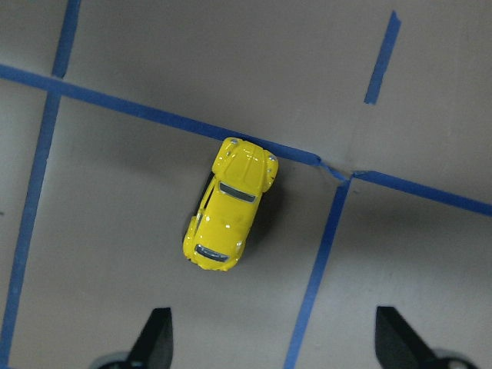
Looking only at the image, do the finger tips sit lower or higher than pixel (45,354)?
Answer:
higher
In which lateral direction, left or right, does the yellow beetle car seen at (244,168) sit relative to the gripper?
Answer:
left
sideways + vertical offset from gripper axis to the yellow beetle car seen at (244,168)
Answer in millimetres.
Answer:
15 to the left, 59 up
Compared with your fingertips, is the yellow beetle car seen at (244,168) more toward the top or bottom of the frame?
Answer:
top
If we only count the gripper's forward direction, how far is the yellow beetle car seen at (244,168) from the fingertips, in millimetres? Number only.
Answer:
110
